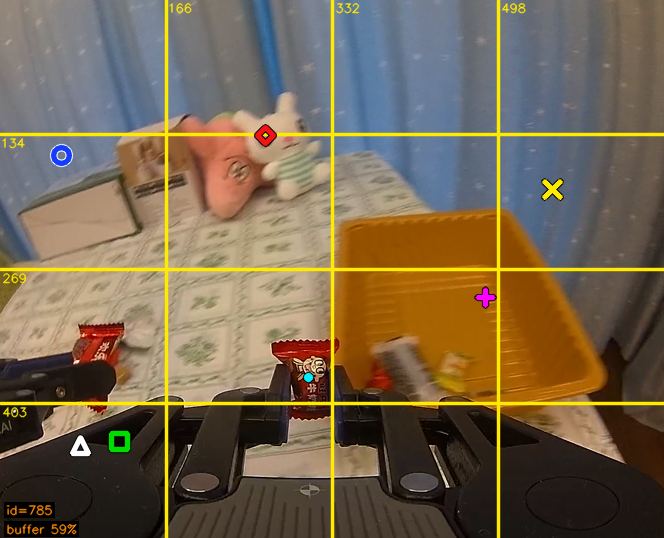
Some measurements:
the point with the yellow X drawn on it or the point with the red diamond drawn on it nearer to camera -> the point with the red diamond drawn on it
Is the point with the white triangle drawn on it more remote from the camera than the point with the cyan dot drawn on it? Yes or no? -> no
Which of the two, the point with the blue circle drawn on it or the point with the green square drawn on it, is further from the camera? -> the point with the blue circle drawn on it
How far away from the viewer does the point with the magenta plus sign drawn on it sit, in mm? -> 403mm
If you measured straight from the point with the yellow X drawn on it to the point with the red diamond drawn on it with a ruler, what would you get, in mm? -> 798mm
